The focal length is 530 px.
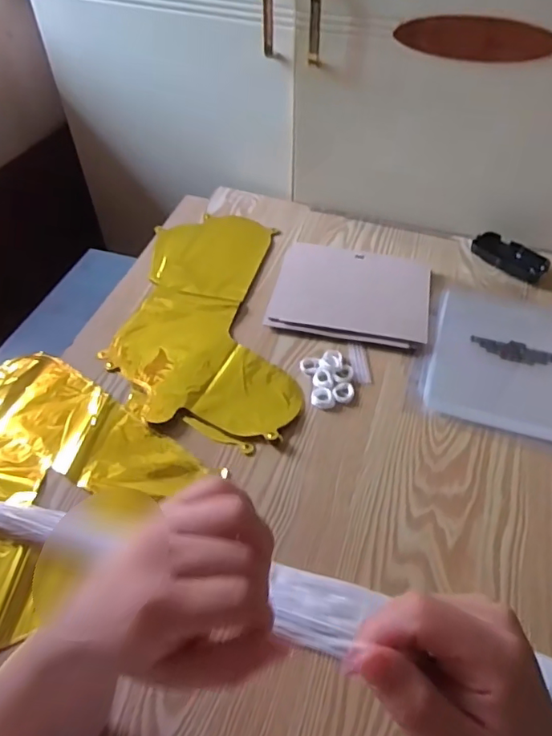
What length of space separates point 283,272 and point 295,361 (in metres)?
0.17

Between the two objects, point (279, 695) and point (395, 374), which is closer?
point (279, 695)

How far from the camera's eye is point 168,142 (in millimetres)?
1210

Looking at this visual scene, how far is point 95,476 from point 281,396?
22.9 centimetres

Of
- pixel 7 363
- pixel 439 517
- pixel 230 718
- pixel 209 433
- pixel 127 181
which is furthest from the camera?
pixel 127 181

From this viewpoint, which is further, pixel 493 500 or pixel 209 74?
pixel 209 74

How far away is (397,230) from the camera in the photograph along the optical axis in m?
0.88

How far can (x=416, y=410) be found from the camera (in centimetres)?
62.9

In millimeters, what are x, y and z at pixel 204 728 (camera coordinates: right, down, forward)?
(-58, 294, 429)

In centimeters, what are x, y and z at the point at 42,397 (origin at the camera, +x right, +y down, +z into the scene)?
(-29.2, 3.7, 65.7)

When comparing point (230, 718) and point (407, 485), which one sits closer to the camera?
point (230, 718)

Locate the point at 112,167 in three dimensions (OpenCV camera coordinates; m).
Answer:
(-0.355, -0.437, 1.147)

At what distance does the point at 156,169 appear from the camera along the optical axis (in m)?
1.22

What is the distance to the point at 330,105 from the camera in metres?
0.76

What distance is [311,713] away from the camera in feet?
1.42

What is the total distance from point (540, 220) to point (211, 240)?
512 millimetres

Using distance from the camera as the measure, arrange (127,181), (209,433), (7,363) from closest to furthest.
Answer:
1. (209,433)
2. (7,363)
3. (127,181)

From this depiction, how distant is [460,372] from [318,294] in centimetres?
22.0

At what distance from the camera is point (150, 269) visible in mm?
799

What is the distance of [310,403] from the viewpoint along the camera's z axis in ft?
2.08

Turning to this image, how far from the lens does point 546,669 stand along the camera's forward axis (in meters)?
0.42

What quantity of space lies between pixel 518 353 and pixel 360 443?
253mm

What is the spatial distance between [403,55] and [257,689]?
75.2 centimetres
